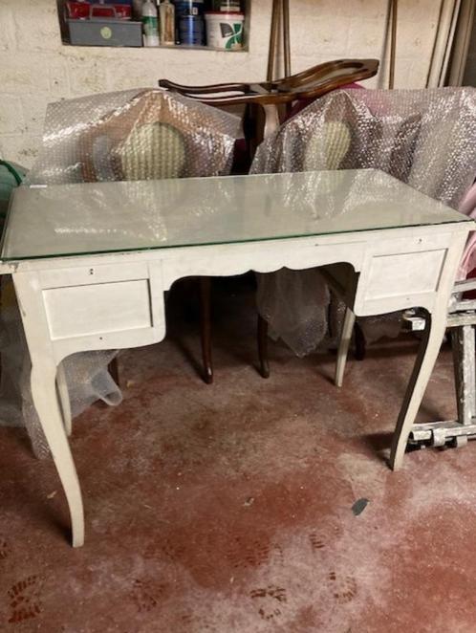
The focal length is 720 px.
Operator: Quick check: width of the chair leg at (x=205, y=328)? Use metres.
Robot: Around 0.04 m
Operator: Quick check: the white bucket wider than 0.4 m? Write 1 for yes and 0 for no.
Robot: 0
Operator: Measure how far the white bucket at (x=225, y=30) and the drawer front panel at (x=97, y=308) are from each other. Use metres.
Robot: Around 1.91 m
Operator: camera to the cabriole table leg at (x=58, y=442) distance pls
Use metres.
Robot: Around 1.91 m
Operator: How long do you think the chair leg at (x=205, y=328) is? Use metres.
Robot: Around 0.39 m
